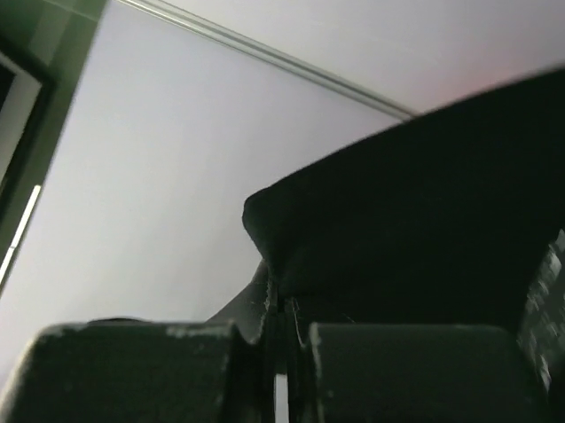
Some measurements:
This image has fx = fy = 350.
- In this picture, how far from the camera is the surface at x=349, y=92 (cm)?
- 88.9 cm
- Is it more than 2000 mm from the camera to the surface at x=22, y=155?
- no
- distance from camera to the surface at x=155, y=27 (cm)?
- 84.1 cm
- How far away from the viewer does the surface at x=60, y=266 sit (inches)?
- 31.2 in
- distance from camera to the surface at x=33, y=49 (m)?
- 1.202 m
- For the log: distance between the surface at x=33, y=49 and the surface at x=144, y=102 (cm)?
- 71.3 cm
